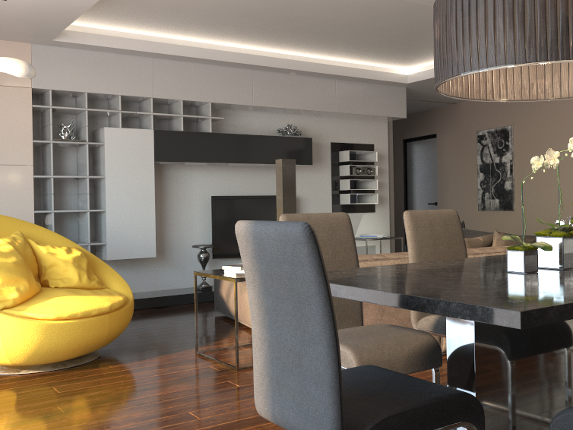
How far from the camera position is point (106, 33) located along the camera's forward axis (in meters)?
6.46

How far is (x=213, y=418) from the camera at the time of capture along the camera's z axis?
3.20 meters

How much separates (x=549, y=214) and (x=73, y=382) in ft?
21.0

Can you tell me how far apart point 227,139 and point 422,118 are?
4723mm

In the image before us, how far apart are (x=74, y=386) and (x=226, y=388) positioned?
2.90 ft

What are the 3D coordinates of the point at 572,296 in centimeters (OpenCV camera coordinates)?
(72, 21, 164)

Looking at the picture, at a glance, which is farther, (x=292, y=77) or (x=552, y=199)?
(x=552, y=199)

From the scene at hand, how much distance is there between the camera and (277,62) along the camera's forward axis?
732 cm

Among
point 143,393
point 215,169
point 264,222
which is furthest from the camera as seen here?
point 215,169

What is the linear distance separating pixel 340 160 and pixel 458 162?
2.50 metres

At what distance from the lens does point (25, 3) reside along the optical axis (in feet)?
16.4

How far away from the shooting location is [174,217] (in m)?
7.34

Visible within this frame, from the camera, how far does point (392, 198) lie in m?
9.35

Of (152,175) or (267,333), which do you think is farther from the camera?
(152,175)

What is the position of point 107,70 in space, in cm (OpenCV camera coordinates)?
(-172, -140, 656)

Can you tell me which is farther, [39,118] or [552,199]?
[552,199]

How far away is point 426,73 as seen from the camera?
8.04m

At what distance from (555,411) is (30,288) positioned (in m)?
3.25

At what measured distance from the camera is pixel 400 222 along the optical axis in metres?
11.6

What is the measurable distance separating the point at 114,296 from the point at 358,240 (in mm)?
4106

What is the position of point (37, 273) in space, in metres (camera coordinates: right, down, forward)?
(-1.72, 0.40, 4.79)

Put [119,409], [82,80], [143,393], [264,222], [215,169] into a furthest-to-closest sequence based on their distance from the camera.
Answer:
[215,169] > [82,80] > [143,393] > [119,409] > [264,222]

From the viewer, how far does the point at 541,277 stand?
6.74 ft
